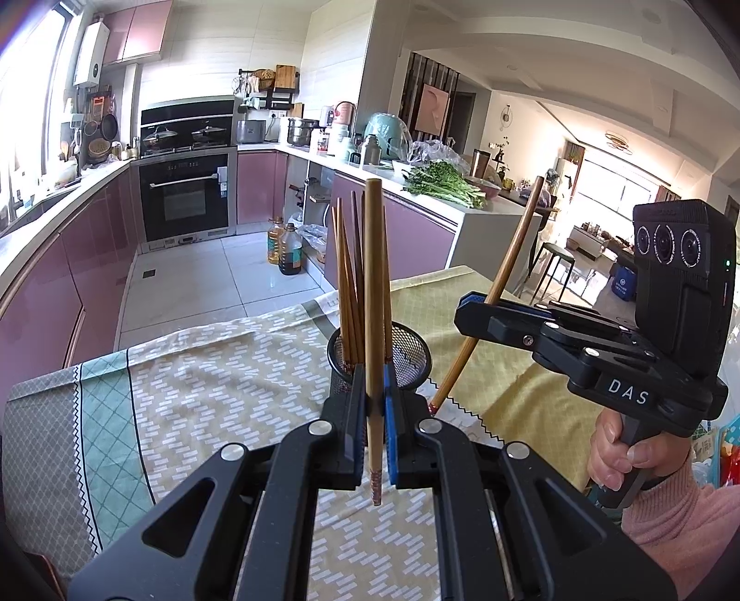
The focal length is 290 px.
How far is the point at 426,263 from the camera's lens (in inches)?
37.65

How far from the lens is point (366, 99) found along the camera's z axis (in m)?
1.551

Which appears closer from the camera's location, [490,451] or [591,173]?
[490,451]

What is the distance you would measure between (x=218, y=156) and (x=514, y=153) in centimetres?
488.6

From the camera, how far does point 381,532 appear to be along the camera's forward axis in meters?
0.183

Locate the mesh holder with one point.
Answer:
[409, 358]

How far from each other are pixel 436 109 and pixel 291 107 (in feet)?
6.566

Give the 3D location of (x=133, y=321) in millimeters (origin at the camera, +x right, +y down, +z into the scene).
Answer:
(-1374, 131, 1203)

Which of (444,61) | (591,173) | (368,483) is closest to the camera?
(368,483)

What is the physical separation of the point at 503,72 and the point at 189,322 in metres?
4.674

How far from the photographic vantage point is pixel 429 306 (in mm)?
473

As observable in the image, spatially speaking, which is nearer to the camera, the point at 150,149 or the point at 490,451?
the point at 490,451

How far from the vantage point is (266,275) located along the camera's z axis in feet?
6.006

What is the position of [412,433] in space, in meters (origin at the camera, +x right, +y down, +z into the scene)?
(0.012, 0.041, 0.080)

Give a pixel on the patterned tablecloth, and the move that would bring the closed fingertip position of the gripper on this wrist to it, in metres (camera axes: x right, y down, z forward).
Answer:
(208, 384), offset (-0.187, 0.062, 0.146)

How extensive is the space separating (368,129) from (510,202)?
3.343 feet

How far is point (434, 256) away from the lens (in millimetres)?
913

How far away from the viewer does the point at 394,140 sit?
1.569 metres

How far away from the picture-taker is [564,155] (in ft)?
17.375
